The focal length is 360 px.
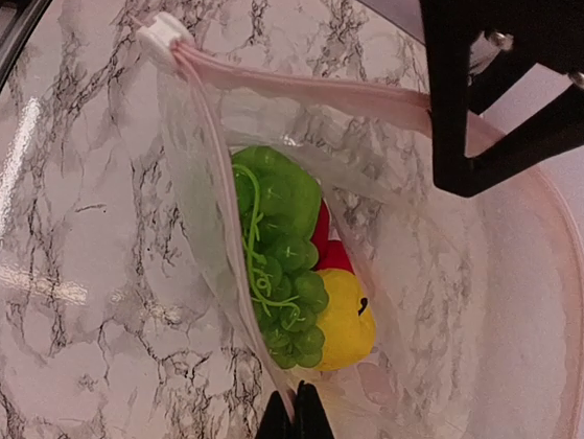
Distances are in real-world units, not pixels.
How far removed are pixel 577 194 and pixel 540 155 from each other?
0.54 meters

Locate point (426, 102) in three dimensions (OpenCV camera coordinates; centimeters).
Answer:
(4.6, -3.9, 11.2)

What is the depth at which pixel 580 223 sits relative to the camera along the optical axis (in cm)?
44.3

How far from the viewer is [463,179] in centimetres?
10.7

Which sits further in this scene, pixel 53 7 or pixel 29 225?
pixel 53 7

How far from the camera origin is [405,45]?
0.53 m

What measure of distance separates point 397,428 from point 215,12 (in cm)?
56.2

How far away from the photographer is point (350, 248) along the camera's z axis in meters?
0.40

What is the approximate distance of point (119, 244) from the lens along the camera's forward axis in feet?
0.93

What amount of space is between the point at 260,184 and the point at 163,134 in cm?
15.7

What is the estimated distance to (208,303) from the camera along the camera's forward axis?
1.031 feet

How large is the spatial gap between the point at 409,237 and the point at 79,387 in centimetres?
41.0

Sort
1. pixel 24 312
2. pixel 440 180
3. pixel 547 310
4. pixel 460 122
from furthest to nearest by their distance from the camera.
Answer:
pixel 547 310 > pixel 24 312 > pixel 440 180 > pixel 460 122

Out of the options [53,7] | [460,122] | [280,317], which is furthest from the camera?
[53,7]

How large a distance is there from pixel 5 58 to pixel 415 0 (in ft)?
2.07

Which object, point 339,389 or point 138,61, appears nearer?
point 138,61

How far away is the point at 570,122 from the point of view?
7.0 centimetres

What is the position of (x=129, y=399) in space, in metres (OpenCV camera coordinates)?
(-0.140, 0.156, 0.263)

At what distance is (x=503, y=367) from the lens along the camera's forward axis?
1.613 feet

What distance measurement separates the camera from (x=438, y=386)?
452mm

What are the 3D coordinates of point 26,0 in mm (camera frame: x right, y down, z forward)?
(-271, -227, 251)

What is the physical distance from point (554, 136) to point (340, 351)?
0.19 meters

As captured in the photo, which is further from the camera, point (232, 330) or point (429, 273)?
point (429, 273)
